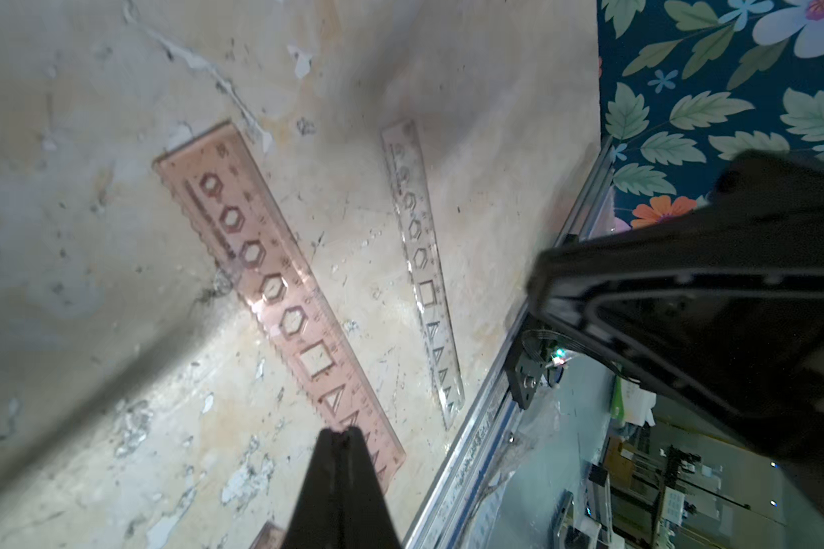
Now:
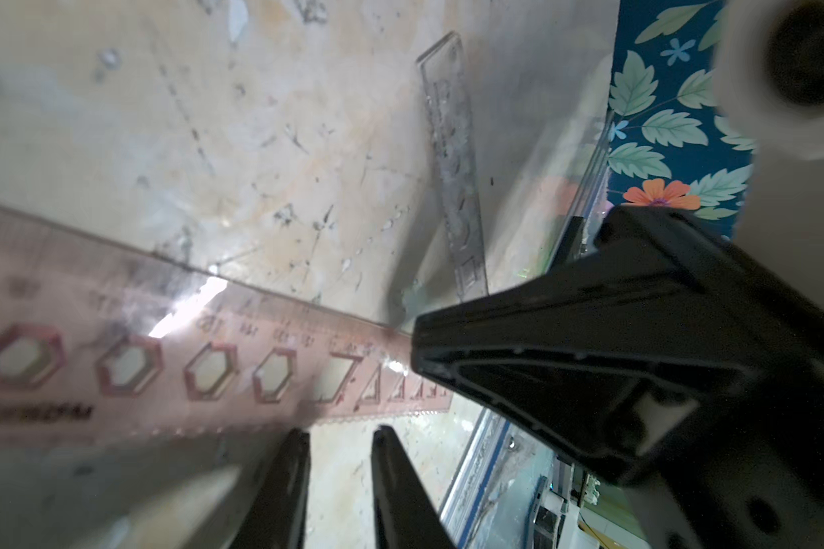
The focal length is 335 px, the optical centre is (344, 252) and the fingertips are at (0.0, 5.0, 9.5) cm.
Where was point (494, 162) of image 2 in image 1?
[459, 192]
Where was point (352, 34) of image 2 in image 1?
[332, 134]
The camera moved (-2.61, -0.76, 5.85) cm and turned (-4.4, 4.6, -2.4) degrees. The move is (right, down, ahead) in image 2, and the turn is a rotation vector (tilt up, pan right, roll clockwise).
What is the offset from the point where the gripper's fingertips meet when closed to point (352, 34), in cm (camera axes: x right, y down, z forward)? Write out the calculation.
In image 1: (332, 134)
Lens distortion: small
Without the rotation = (332, 134) rotated by (4.4, -4.6, 2.4) degrees = (310, 102)
Parallax in y = 102 − 34 = 68 px
Pixels from centre = 102 − 252 = -150 px
Depth = (focal length × move down − pixels from centre × move ahead) ÷ parallax = (335 × (-0.76) − (-150) × 5.85) ÷ 68 = (-254.6 − (-877.5)) ÷ 68 = 622.9 ÷ 68 = 9.2 cm
Right of the camera ≈ 0.2 cm
Down from the camera ≈ -5.6 cm
From the fingertips = (right, down, depth) − fingertips = (0.2, -5.6, 9.2) − (0.0, 5.0, 9.5) = (0.2, -10.6, -0.3) cm
If I closed now, would that point be between the fingertips? no
